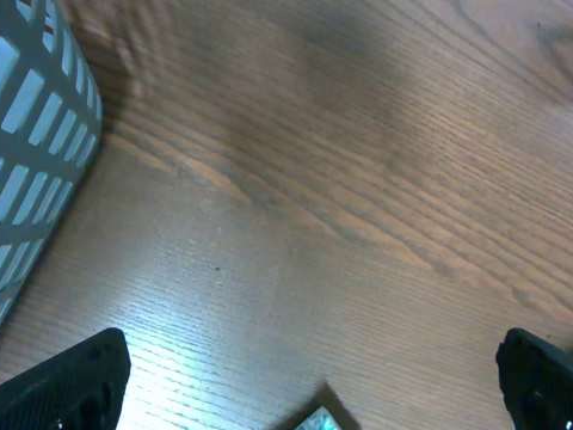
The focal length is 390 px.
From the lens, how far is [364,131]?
31.8cm

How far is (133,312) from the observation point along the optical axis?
283 mm

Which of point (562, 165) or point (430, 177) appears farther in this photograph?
point (562, 165)

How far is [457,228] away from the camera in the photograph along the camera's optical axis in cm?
32.6

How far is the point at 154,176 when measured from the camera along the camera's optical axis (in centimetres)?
29.1

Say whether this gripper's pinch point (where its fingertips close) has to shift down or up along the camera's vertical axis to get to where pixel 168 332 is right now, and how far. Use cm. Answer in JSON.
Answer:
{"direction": "down", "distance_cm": 5.1}

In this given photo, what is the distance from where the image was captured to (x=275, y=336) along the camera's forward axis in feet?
0.97

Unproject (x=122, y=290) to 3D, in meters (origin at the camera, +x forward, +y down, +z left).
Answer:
(0.282, 0.054, 0.116)

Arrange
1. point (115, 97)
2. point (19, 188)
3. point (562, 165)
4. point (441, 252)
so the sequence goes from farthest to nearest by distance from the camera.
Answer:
point (562, 165) → point (441, 252) → point (115, 97) → point (19, 188)

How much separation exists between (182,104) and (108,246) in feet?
0.38

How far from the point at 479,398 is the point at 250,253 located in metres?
0.23

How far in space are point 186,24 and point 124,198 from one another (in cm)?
14.1

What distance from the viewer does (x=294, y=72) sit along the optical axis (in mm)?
312

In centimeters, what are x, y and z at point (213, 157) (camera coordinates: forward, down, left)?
(29.8, -4.4, 5.5)

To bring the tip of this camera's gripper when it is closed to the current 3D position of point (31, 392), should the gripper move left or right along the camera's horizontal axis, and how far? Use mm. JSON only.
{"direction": "left", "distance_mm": 49}

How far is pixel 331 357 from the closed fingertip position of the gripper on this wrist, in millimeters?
224

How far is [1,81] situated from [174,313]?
0.644ft

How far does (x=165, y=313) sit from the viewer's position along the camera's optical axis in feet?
0.94

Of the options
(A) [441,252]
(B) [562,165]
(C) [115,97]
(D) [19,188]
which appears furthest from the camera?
(B) [562,165]

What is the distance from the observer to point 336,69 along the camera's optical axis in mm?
318

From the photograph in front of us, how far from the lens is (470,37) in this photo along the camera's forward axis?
0.34 metres

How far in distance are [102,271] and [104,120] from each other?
0.11 meters

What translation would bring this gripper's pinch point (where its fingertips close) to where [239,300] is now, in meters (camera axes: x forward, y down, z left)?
(0.199, 0.030, 0.040)

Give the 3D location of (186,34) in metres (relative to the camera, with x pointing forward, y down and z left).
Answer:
(0.300, -0.139, 0.076)

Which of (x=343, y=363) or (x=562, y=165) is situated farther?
(x=562, y=165)

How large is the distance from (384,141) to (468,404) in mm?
234

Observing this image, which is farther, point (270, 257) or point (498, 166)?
point (498, 166)
